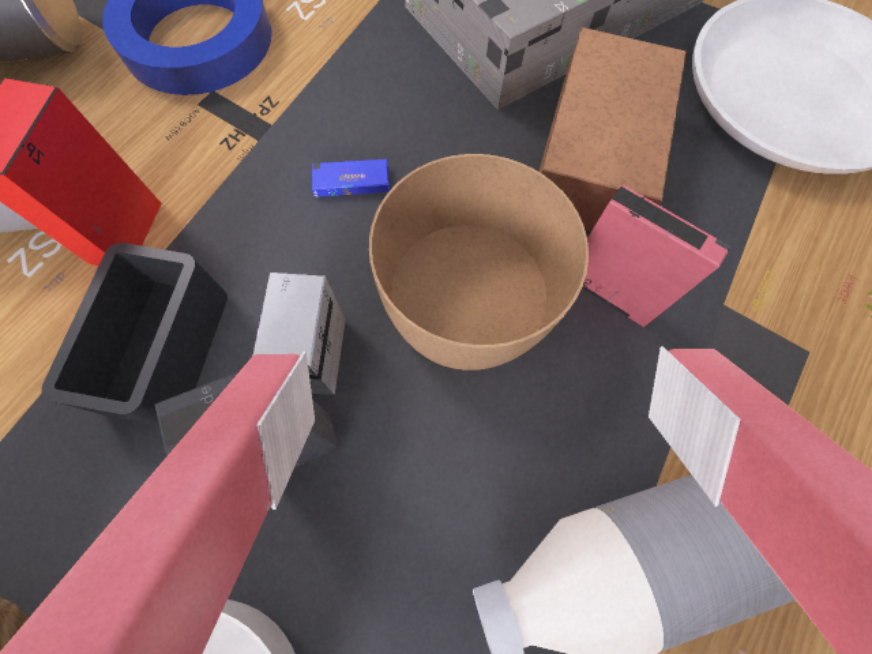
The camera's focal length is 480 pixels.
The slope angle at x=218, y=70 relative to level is 90°.
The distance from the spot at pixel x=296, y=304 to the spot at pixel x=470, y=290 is 11.4 cm.
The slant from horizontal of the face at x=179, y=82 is 90°.
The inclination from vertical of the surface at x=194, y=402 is 90°.
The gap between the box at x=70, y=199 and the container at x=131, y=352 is 1.8 cm.
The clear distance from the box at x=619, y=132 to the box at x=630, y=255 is 2.6 cm.
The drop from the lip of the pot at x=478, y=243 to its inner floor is 6.1 cm.
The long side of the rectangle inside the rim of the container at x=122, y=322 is 7.7 cm.
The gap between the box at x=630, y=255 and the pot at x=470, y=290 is 0.7 cm.
